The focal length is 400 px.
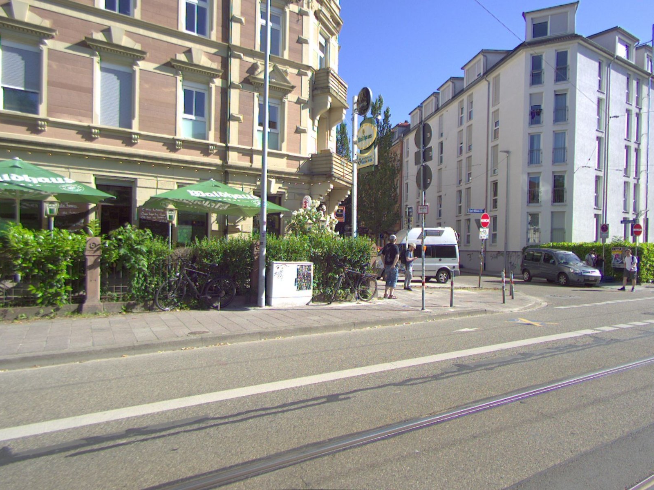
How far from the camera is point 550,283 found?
18.9 meters

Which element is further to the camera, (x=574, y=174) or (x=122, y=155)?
(x=574, y=174)

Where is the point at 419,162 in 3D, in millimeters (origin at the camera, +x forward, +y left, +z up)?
(9672, -2201, 1886)

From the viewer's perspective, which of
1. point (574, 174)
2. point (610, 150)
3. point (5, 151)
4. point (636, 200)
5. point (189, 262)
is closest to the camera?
point (189, 262)

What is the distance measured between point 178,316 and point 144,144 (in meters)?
8.26

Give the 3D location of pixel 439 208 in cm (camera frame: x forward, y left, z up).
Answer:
(4131, -1146, 364)

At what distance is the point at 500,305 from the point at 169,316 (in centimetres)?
864

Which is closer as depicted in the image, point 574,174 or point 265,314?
point 265,314

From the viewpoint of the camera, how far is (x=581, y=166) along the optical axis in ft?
93.8

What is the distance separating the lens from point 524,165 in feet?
94.9

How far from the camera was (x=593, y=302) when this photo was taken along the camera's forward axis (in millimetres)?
12127

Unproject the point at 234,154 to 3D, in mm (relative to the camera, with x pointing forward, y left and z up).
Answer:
(15398, 3570, 3323)

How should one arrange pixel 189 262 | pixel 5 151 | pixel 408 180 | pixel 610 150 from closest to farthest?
pixel 189 262, pixel 5 151, pixel 610 150, pixel 408 180

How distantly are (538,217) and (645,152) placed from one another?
1380 centimetres

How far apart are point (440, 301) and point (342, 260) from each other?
281 cm

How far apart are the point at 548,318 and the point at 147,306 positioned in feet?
28.7

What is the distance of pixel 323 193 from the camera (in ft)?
61.6

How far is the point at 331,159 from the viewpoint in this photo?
1698 cm

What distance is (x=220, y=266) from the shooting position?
966cm

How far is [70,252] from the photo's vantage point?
313 inches

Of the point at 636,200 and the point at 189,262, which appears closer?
the point at 189,262

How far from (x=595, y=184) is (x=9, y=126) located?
34348 millimetres

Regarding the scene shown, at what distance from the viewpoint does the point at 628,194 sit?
32.5 m
